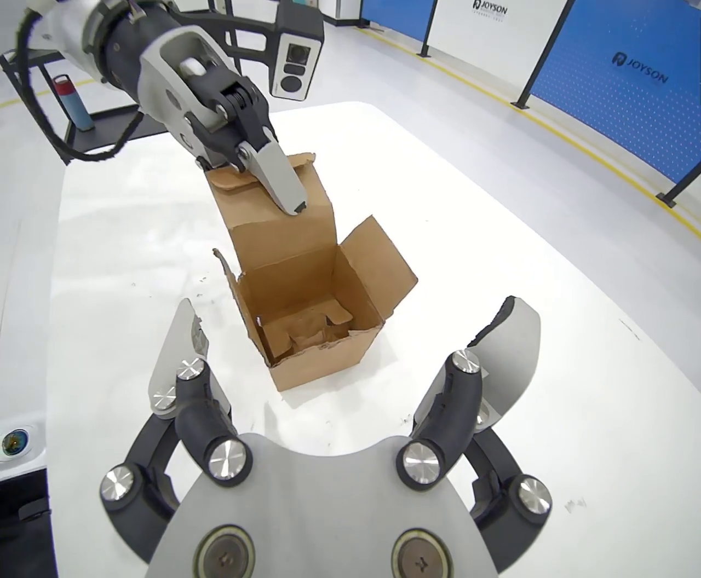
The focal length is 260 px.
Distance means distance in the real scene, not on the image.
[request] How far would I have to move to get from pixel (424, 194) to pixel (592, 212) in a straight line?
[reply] 181.5 centimetres
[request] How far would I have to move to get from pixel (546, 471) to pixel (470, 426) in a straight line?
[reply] 23.6 centimetres
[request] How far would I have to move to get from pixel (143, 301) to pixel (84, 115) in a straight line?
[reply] 147.9 centimetres
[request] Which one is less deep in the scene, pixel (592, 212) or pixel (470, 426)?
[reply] pixel (470, 426)
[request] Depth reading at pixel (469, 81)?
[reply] 248.1 centimetres
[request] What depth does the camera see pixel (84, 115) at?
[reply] 111.7 centimetres
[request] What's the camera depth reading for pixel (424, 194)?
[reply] 40.0 centimetres
